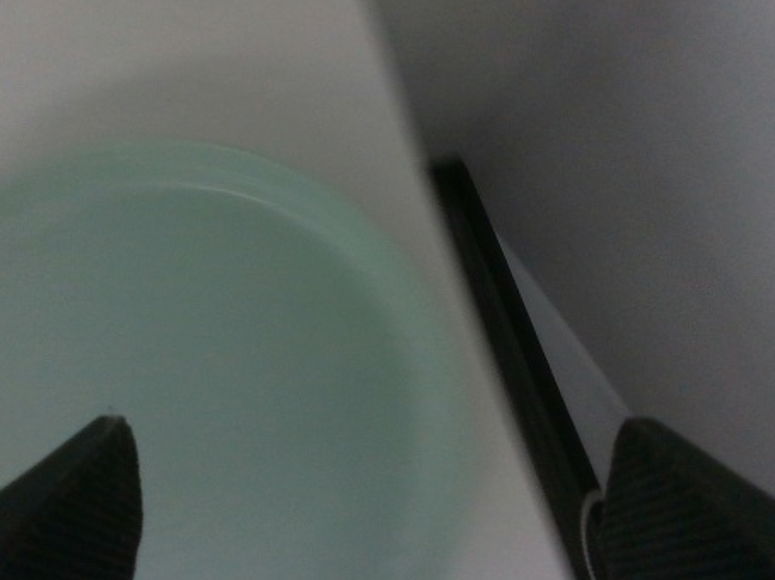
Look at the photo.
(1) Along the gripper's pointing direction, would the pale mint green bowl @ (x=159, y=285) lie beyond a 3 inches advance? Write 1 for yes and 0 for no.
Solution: 1
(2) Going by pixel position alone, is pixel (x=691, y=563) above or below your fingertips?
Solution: below
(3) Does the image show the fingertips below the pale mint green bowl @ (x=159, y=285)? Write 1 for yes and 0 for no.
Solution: 1
